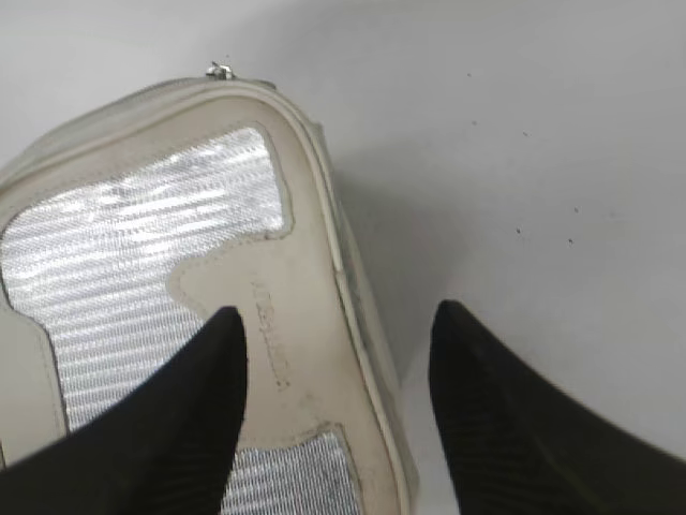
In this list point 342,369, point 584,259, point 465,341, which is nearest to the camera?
point 465,341

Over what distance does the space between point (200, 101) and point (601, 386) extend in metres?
0.270

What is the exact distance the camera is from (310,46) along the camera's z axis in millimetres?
341

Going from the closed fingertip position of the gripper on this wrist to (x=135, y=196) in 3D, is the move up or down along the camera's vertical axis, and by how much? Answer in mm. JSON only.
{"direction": "up", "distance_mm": 40}

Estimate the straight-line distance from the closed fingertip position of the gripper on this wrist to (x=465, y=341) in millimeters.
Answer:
34

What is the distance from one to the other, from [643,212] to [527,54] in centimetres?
11.8

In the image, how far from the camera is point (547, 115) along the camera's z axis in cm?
32.3

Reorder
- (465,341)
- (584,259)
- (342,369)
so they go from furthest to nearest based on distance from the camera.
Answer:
1. (584,259)
2. (342,369)
3. (465,341)

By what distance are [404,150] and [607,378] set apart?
0.180 meters

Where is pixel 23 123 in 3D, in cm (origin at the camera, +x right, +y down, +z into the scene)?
(-21.6, -7.7, 35.6)

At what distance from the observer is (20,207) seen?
0.198 m

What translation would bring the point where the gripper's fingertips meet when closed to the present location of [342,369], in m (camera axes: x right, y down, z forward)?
(0.000, 0.020, 0.061)

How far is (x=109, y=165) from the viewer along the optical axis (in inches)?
7.66

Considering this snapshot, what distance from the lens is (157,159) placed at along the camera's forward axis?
193mm

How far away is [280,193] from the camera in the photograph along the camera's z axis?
188 mm

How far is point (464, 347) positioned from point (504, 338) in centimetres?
23.5

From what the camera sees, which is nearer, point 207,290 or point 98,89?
point 207,290

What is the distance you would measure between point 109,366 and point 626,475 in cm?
17.9

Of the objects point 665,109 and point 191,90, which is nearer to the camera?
point 191,90

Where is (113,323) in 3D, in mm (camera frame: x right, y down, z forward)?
(-85, 31, 194)

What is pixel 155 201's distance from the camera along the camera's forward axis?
193 mm

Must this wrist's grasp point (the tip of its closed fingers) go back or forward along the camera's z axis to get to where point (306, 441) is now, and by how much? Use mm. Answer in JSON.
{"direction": "forward", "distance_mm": 62}

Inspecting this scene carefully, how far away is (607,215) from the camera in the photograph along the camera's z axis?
315 millimetres

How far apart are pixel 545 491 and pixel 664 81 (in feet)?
1.084

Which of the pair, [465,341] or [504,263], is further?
[504,263]

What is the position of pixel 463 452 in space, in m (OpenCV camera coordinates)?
(0.022, 0.040, 0.098)

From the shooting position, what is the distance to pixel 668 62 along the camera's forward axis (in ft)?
1.044
